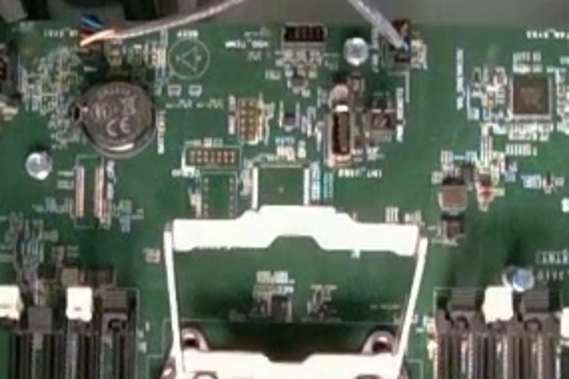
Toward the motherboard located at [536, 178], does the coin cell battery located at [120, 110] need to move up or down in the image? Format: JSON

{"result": "down"}

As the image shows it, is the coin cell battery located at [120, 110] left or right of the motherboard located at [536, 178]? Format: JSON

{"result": "left"}

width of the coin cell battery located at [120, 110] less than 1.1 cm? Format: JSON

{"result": false}

